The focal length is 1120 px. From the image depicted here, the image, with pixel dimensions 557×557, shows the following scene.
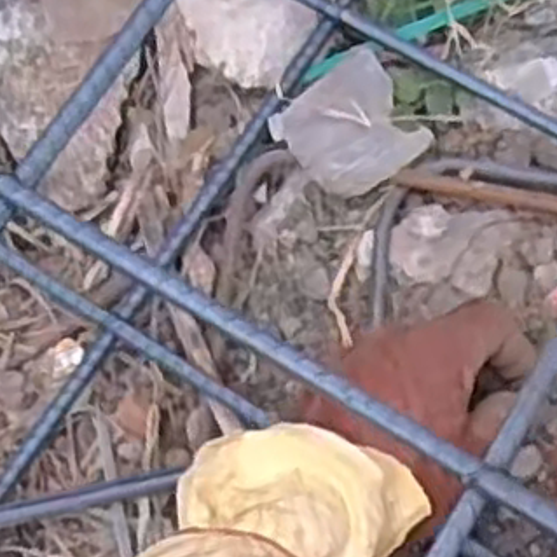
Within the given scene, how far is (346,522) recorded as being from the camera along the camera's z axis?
0.39 metres

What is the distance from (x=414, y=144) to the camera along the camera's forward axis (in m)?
0.55

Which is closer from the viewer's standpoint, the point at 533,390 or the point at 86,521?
the point at 533,390

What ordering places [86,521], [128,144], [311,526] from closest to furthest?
1. [311,526]
2. [86,521]
3. [128,144]

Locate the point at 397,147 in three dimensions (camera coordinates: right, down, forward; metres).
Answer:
(0.058, -0.064, 0.542)

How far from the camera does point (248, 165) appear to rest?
1.835 feet

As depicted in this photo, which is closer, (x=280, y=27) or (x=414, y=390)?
(x=414, y=390)

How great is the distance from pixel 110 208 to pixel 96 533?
159 millimetres

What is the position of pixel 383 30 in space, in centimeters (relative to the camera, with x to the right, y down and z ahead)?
(5.3, -12.5, 55.6)

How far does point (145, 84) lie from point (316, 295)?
15.3cm

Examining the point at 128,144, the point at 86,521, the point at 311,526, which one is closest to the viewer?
the point at 311,526

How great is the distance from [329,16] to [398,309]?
154 millimetres

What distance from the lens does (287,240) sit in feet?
1.83

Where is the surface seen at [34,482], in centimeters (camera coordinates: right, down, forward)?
(-11.4, 9.5, 54.3)

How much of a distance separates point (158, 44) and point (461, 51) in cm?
16.5

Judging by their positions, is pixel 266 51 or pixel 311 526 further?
pixel 266 51

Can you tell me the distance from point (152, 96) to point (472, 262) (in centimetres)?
19.2

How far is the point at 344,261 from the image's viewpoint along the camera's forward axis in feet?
1.81

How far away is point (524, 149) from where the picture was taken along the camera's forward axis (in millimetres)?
571

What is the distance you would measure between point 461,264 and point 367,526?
19.1 cm

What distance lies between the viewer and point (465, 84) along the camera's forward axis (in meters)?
0.55

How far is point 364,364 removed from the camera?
0.44m

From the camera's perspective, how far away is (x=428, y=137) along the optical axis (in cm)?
55.1
